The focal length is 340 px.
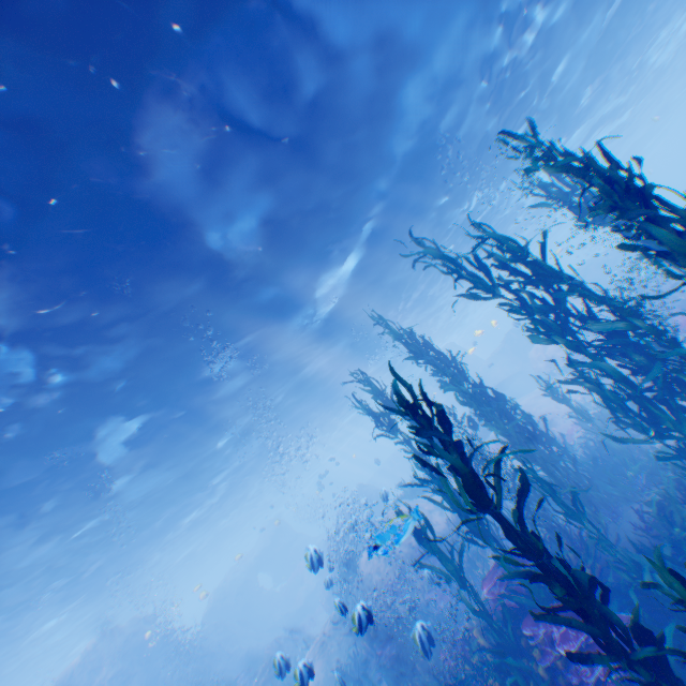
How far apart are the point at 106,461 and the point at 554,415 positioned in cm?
2391

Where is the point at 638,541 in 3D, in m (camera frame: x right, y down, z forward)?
(5.96, 4.01, 6.92)

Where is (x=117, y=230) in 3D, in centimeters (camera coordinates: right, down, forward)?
(-490, -243, 745)

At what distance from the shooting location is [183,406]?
1460 cm

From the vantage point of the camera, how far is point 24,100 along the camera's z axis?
5.14m

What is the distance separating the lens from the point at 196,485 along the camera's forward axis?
22.9 m

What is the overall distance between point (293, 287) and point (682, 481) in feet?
41.1

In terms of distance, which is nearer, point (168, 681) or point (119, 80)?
point (119, 80)

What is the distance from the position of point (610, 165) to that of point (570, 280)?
2062 millimetres

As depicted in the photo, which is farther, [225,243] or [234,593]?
[234,593]

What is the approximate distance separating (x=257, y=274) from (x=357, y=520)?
10.00m

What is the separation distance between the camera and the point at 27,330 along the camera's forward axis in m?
7.68

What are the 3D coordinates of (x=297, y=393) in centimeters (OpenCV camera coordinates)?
(-313, 350, 2356)

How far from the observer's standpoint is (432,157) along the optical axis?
13.8 meters

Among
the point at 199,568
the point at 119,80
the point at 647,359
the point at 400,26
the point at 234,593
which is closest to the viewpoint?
the point at 119,80

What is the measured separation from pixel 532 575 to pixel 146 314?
1019cm

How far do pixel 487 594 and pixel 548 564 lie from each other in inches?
220

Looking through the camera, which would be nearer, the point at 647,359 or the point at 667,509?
the point at 647,359

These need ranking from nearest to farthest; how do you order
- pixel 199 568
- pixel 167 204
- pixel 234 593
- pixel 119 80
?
pixel 119 80 < pixel 167 204 < pixel 234 593 < pixel 199 568

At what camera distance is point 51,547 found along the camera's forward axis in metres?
15.6

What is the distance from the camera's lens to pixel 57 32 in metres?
4.89

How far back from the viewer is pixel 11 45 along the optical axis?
15.4ft

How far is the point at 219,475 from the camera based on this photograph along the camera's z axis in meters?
24.8
